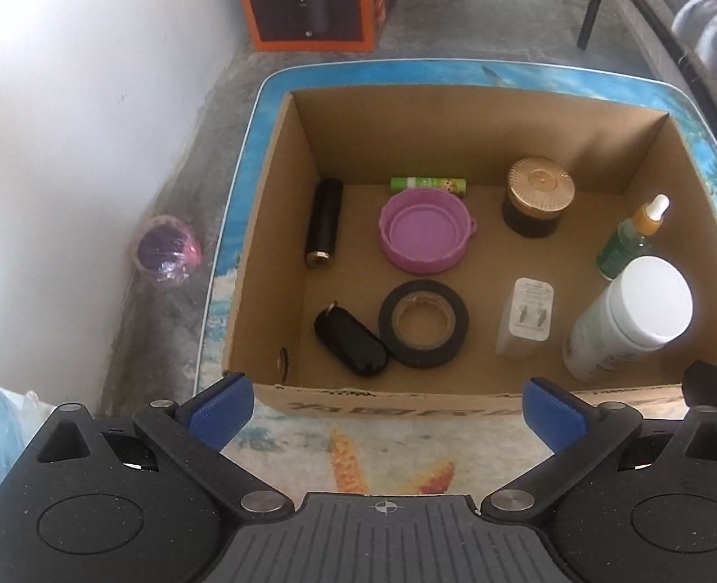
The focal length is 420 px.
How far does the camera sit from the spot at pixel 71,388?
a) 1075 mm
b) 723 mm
b
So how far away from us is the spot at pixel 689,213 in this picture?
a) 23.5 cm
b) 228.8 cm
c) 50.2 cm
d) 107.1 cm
a
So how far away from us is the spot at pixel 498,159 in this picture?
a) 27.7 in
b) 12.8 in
b
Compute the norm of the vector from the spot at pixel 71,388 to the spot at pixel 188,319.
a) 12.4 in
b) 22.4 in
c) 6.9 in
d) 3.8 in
a
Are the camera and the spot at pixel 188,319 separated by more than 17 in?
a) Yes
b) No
a
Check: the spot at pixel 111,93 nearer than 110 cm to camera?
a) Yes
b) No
a
